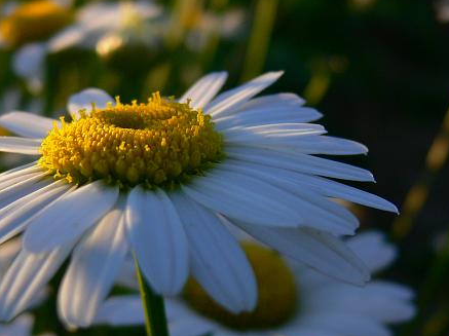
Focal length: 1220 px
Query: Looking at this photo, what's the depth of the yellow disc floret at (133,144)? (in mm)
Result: approx. 112 millimeters
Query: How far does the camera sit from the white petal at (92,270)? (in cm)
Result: approx. 10.1 centimeters
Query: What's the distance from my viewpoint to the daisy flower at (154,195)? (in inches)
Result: approx. 4.2 inches
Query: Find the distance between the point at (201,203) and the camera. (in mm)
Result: approx. 107 millimeters
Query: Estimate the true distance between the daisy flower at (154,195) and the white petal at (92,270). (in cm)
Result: approx. 1.1 centimeters
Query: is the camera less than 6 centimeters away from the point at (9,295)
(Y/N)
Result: N
